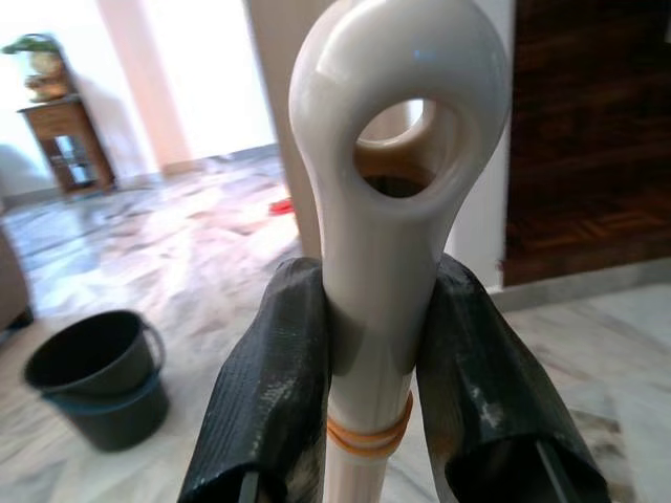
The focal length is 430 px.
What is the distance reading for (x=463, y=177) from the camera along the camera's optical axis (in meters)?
0.07

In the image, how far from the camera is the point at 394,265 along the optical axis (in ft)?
0.23

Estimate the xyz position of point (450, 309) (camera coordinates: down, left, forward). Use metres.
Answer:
(0.010, -0.019, 0.074)

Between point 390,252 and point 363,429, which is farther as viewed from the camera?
point 363,429

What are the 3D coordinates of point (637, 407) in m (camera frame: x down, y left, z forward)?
(0.334, -0.633, 0.902)

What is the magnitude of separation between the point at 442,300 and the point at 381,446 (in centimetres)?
5.7

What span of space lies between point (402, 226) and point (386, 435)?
2.69 inches

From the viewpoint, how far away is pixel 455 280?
0.275ft

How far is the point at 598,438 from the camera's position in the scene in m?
0.87

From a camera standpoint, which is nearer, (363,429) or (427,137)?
(427,137)

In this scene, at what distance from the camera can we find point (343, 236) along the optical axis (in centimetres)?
7.0

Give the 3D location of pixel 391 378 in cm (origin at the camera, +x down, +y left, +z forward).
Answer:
(2.7, -1.1, 9.0)

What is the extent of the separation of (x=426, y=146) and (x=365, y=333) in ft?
0.11

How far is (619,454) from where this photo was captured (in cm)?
84.6

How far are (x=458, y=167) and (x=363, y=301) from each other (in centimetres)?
2.7

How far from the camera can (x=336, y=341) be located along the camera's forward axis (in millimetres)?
82

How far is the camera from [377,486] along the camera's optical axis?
140 millimetres

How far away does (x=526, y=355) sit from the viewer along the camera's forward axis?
3.13 inches
